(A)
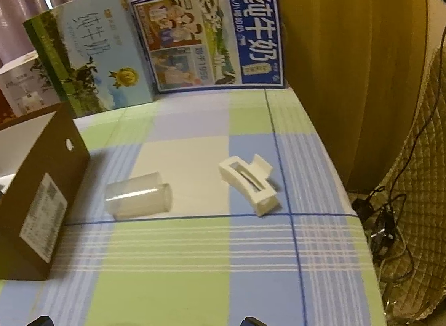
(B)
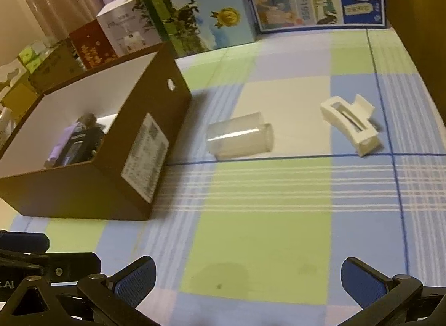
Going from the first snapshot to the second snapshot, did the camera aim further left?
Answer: yes
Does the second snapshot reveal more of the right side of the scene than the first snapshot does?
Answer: no
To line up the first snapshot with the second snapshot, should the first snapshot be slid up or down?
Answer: up
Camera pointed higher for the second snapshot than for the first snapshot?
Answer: no
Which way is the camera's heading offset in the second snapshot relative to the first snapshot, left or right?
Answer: left
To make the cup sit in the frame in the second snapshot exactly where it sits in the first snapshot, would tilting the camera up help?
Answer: yes
